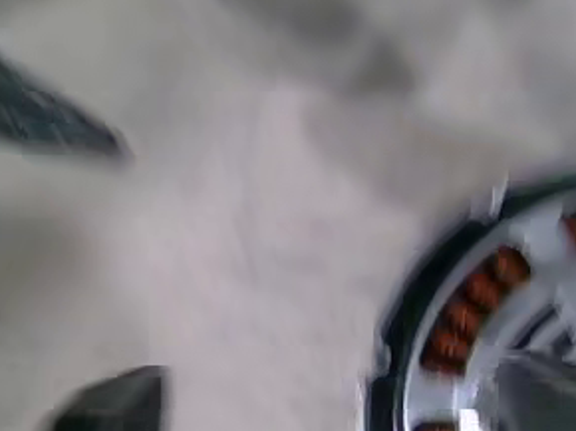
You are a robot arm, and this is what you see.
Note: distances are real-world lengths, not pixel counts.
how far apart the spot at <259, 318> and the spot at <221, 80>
Around 65 mm.

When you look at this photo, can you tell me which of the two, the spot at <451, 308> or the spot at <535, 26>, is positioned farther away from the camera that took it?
The spot at <535, 26>.

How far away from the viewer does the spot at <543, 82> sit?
Around 183 mm.

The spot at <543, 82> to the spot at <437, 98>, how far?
Around 24 mm.

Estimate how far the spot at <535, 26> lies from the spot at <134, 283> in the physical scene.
Around 116 mm.

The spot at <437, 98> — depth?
Around 191 mm.

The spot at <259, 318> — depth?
Around 192 mm.

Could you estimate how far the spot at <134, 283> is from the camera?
Around 207 mm.

